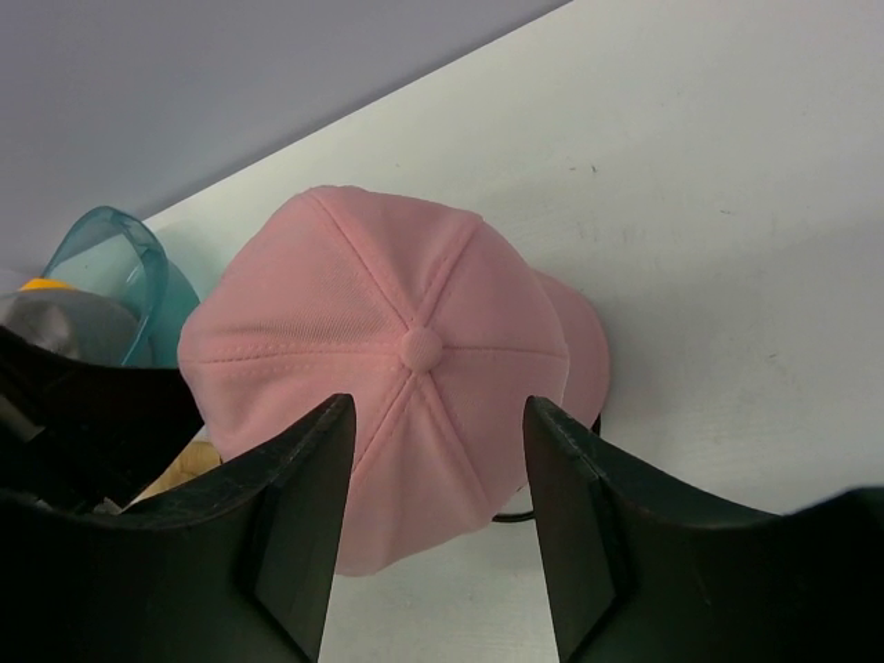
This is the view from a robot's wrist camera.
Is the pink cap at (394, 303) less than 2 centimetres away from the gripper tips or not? no
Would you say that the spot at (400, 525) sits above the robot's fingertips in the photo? no
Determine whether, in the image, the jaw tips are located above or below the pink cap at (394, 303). below
